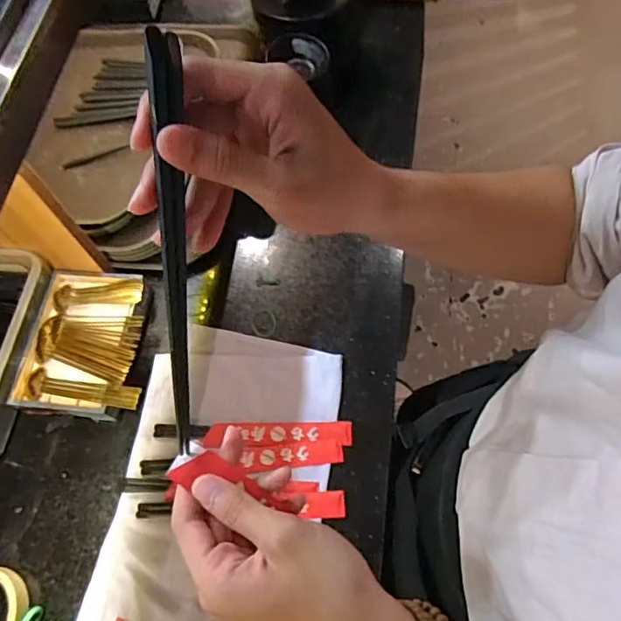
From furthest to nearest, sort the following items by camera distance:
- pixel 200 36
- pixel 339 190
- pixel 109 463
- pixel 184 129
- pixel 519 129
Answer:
pixel 519 129 > pixel 200 36 > pixel 109 463 > pixel 339 190 > pixel 184 129

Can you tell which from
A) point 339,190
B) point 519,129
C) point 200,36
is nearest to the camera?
point 339,190

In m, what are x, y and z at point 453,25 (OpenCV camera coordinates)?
(0.479, -0.954, 1.815)

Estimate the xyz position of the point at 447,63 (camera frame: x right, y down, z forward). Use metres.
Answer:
(0.448, -0.808, 1.772)

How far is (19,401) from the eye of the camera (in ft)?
2.01

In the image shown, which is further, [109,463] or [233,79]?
[109,463]

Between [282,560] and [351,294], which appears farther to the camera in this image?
[351,294]

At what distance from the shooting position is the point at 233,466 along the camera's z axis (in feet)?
1.06

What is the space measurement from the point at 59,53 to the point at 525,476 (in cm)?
79.3

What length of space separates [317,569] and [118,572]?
1.200ft

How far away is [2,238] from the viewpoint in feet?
2.03

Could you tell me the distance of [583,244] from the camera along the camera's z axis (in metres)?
0.38

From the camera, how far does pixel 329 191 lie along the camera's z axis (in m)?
0.27

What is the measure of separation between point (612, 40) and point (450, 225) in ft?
6.44

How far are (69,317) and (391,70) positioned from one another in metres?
0.58

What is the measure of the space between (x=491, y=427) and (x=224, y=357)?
344 millimetres

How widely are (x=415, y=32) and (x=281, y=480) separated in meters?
0.78

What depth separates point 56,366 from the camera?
0.62m

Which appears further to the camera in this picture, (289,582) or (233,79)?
(289,582)

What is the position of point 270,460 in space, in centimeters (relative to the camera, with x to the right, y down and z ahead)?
(-4.3, 16.2, 58.6)

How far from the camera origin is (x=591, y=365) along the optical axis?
0.29 metres

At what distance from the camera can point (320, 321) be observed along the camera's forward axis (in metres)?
0.66

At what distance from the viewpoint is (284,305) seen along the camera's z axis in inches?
26.23
